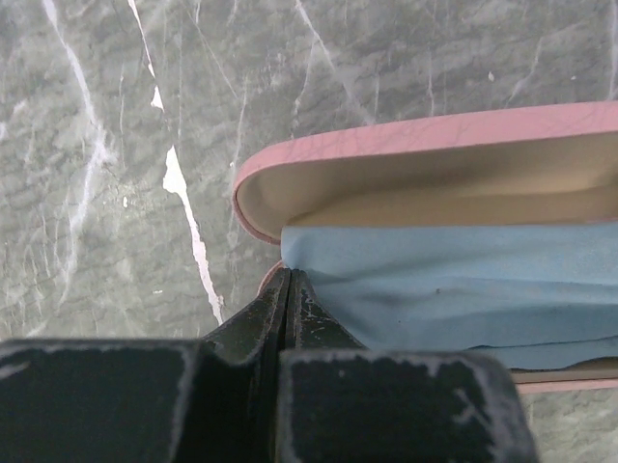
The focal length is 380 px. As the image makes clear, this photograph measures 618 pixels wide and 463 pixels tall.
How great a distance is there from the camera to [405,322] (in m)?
0.149

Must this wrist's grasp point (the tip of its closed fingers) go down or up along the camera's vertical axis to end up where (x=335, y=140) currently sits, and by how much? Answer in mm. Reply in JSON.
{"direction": "up", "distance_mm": 46}

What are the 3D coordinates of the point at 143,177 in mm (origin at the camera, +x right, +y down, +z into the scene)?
(-77, -26, 177)

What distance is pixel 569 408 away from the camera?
16.4 cm

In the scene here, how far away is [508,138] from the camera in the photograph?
0.104 m

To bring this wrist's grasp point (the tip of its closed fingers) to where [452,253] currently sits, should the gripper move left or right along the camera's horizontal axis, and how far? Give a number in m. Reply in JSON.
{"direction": "right", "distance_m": 0.054}

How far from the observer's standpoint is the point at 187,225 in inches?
6.90

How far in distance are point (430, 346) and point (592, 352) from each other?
61 mm

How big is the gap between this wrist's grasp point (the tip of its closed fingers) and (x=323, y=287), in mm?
6

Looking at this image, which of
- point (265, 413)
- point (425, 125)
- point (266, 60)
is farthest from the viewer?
point (266, 60)

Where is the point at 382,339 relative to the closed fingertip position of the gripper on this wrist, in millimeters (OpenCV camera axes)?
(28, 23, 1)

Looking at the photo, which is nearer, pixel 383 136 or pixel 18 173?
pixel 383 136

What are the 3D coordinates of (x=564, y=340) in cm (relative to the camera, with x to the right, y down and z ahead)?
(9.8, 4.1, 14.2)

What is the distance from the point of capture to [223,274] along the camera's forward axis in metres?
0.174

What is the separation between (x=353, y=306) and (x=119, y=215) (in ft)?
0.383

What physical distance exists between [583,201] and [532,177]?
2.3cm

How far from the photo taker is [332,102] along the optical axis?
6.70 inches

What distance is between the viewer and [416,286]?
0.147 metres

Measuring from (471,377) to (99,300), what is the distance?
186 millimetres

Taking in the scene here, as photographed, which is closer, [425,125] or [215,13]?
[425,125]

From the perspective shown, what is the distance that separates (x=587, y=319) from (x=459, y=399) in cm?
14.5

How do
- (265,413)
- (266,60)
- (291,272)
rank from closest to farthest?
1. (265,413)
2. (291,272)
3. (266,60)

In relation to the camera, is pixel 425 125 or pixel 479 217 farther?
pixel 479 217

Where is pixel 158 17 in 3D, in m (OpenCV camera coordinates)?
(-0.070, -0.101, 0.175)

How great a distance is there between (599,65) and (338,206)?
130mm

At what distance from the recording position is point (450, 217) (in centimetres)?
14.9

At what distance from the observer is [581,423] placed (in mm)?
164
